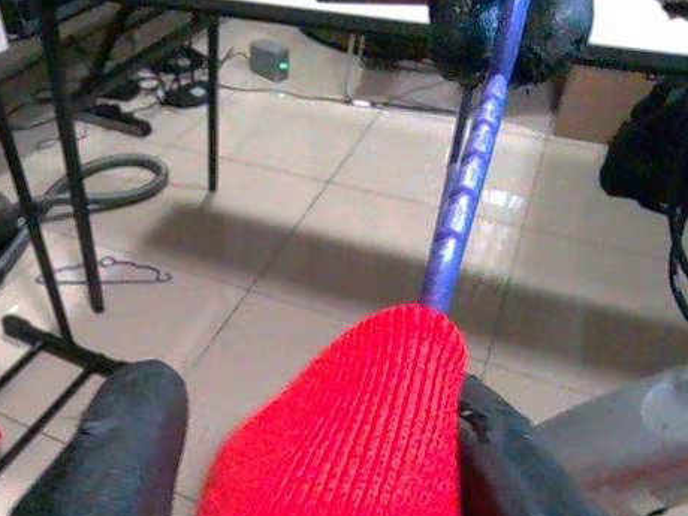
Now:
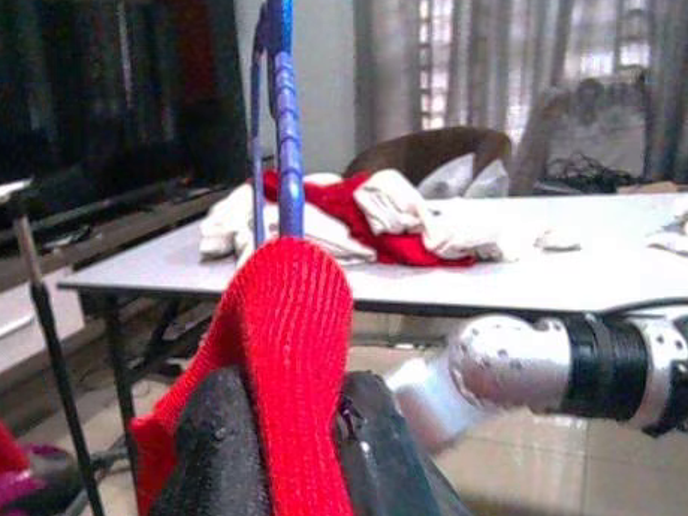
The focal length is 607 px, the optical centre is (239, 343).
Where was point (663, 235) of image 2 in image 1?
out of view
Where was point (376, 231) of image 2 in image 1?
out of view
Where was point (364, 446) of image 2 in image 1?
on the gripper
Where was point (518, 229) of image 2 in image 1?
out of view
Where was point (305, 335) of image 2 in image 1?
moved
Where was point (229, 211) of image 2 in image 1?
out of view
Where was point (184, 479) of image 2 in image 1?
on the gripper
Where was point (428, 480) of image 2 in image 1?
on the gripper
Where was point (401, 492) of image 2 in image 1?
on the gripper
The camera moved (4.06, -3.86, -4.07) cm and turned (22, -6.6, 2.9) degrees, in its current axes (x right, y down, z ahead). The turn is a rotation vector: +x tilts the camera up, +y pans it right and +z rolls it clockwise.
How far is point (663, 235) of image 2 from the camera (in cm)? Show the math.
Same point in image 1: out of view, so can't triangulate
Estimated depth: about 90.7 cm
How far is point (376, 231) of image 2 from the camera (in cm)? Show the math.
Same point in image 1: out of view, so can't triangulate
Estimated depth: about 93.2 cm
